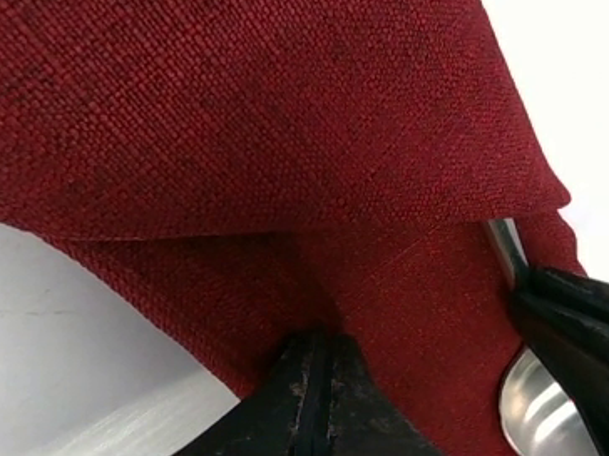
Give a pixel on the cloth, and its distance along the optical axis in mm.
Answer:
(181, 62), 92 mm

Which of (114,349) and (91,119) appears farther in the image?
(114,349)

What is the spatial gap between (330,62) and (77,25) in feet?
0.123

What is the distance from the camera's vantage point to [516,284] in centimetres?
15.5

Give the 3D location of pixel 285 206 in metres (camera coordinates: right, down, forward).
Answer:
(-0.003, -0.003, 0.109)

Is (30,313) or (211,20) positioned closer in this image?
(211,20)

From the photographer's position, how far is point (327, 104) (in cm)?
10.6

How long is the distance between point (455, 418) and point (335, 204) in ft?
0.288

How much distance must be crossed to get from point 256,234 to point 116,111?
0.120ft

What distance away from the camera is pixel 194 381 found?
14.5 centimetres

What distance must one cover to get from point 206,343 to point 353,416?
0.122 ft

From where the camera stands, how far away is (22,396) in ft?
0.416

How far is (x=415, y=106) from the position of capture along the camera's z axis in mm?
116

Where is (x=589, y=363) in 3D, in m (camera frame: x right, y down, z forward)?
(0.058, 0.028, 0.128)

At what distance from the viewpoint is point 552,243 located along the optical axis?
16.0 centimetres

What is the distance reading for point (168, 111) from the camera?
9.3 centimetres

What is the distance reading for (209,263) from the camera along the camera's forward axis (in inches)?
4.50

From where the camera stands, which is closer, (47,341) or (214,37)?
(214,37)
